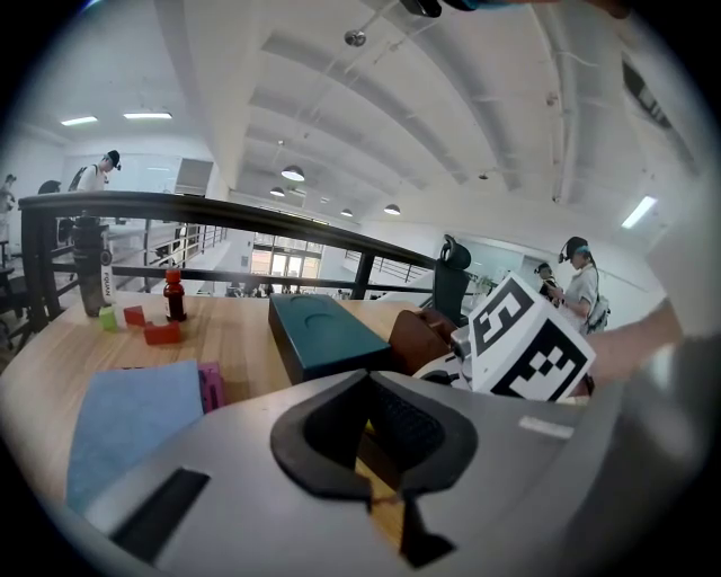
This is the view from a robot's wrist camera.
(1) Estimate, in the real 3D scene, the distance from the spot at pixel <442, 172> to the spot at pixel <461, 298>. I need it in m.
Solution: 4.69 m
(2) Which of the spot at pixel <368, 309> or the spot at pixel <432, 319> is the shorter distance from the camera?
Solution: the spot at pixel <432, 319>
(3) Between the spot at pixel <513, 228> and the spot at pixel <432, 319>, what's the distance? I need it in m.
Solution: 5.06 m
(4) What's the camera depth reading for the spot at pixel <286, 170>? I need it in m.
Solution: 2.92 m
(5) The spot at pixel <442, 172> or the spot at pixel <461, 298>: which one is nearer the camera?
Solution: the spot at pixel <461, 298>
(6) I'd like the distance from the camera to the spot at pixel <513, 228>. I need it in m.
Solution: 3.40 m
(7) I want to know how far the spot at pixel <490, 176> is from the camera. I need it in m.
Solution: 3.18 m
